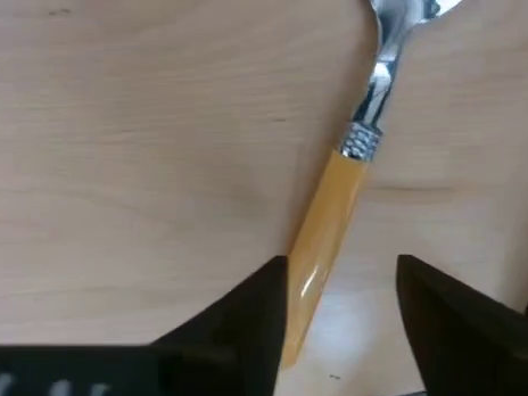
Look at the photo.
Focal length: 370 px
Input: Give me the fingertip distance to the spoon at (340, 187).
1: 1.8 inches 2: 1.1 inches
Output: 2
